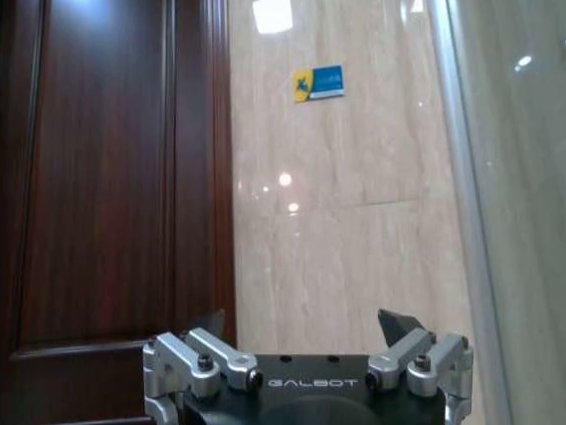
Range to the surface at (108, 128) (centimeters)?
Around 91.5 cm.

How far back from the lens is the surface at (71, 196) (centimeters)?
Roughly 89.2 cm.

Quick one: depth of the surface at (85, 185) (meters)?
Looks like 0.894 m.

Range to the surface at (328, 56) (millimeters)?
About 793 mm.

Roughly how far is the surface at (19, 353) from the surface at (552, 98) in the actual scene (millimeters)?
The distance is about 1213 mm.

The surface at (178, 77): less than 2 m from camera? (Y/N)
Y

